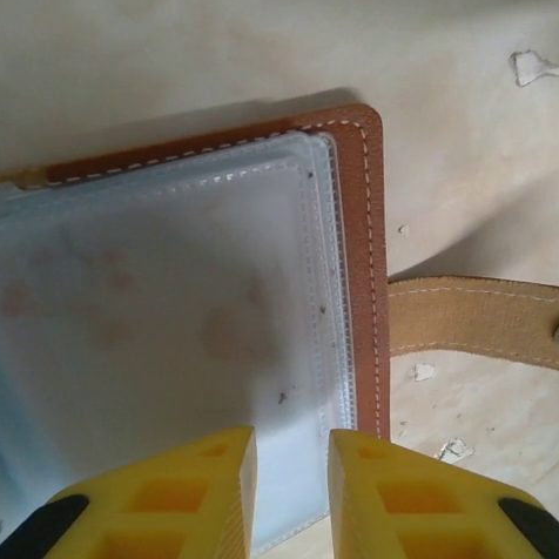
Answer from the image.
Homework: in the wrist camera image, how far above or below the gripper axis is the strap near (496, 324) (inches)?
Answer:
0.6 inches up
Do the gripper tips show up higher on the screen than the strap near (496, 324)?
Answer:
no
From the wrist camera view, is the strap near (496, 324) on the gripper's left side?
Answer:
no
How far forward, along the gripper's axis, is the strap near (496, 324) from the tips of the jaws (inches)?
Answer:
1.0 inches
